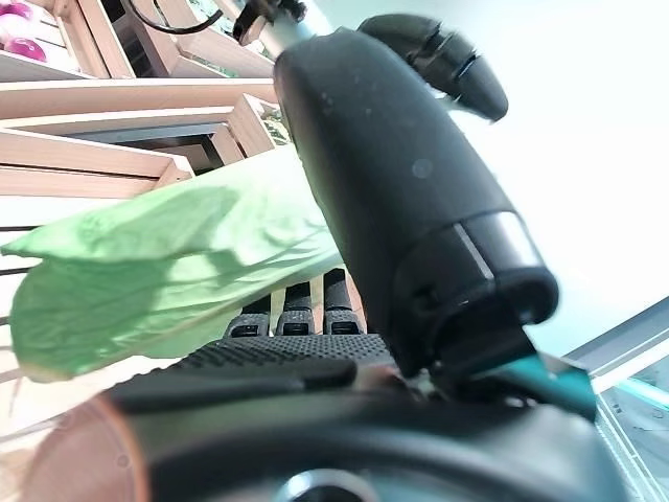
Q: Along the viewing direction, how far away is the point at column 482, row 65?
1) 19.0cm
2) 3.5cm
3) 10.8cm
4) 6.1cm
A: 1
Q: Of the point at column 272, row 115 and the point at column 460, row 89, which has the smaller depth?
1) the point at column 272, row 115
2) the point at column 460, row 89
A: 2
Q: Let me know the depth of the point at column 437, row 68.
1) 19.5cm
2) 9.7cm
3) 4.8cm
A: 1
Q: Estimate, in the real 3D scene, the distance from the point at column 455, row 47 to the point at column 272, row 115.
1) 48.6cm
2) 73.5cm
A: 1
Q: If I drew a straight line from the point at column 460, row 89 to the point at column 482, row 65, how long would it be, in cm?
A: 1.7cm.
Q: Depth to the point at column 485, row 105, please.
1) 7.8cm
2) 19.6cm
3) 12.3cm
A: 2
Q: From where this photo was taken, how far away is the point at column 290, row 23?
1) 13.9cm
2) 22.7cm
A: 2
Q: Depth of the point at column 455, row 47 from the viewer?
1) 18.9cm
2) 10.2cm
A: 1
